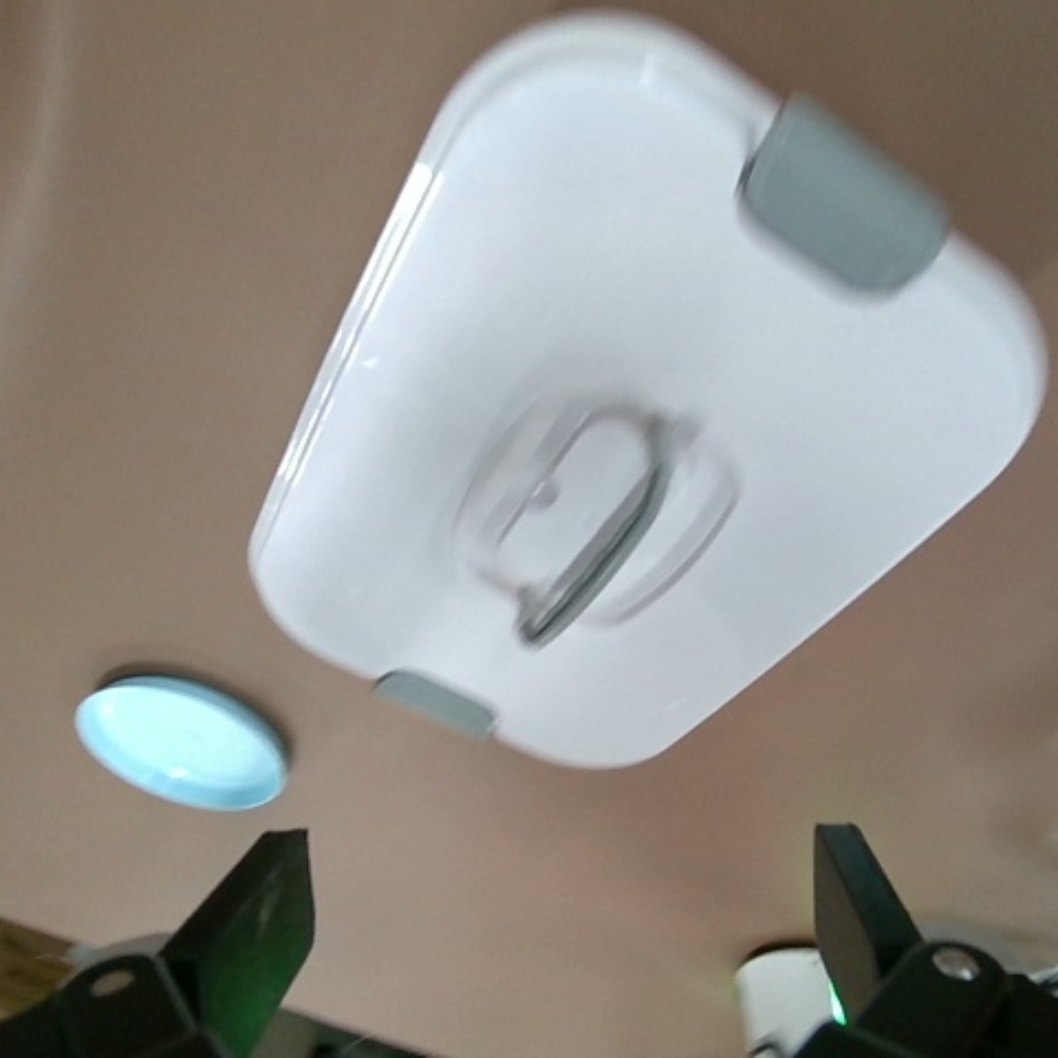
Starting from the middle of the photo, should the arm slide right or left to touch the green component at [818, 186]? right
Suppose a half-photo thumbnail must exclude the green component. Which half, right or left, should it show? left
